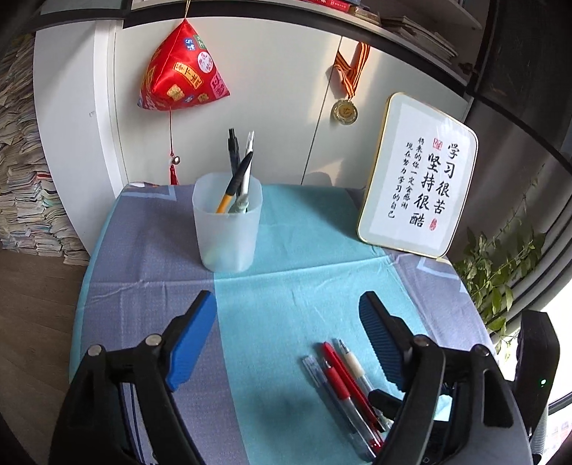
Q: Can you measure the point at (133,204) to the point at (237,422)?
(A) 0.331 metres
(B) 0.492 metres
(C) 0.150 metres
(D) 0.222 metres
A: A
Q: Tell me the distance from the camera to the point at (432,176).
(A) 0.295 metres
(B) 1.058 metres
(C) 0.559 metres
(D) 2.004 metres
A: A
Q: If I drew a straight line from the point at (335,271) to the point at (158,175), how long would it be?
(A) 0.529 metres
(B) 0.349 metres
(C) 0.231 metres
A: A
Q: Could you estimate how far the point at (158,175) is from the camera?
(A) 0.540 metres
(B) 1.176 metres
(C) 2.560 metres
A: A
